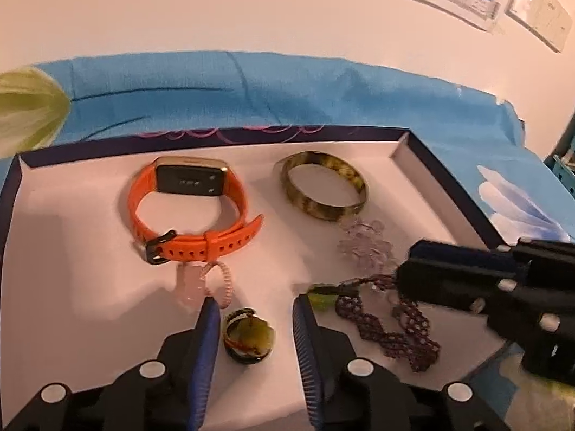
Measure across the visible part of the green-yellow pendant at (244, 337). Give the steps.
Actual span ~ 2.2 cm
Edges: (228, 354), (263, 319)
Apparent span = sqrt((263 - 228)**2 + (354 - 319)**2) = 49 px
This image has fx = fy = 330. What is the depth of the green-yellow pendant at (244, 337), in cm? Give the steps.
Distance = focal length * actual span / apparent span = 330 * 2.2 / 49 = 14.8 cm
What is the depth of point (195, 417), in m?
0.071
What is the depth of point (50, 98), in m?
0.219
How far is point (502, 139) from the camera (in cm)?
41.0
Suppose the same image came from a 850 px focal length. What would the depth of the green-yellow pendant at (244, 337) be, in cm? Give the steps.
Distance = focal length * actual span / apparent span = 850 * 2.2 / 49 = 38.2 cm
